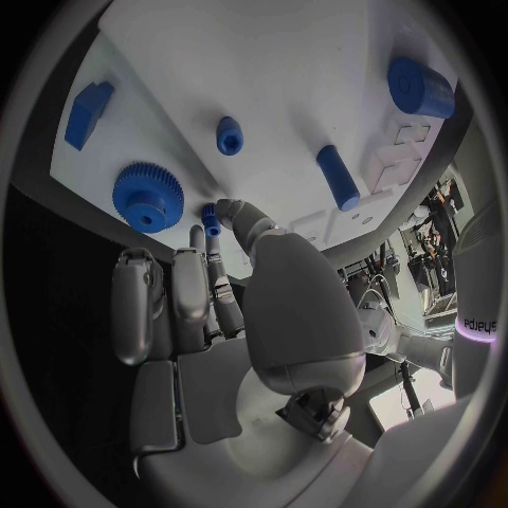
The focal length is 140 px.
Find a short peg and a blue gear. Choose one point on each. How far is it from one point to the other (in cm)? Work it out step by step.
Short peg: at (229, 133), depth ≈ 5.5 cm
Blue gear: at (147, 195), depth ≈ 8.3 cm
Gap across the image ≈ 6.4 cm
Depth gap = 8.3 - 5.5 = 2.8 cm
Distance = sqrt(gap across the image^2 + depth gap^2) = sqrt(6.4^2 + 2.8^2) = 7.0 cm
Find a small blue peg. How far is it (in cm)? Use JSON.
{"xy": [212, 222], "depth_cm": 12.8}
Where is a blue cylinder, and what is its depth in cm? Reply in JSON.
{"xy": [339, 176], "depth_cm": 7.4}
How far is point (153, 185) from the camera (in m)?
0.082
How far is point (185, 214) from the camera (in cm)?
13.1
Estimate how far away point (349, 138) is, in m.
0.076
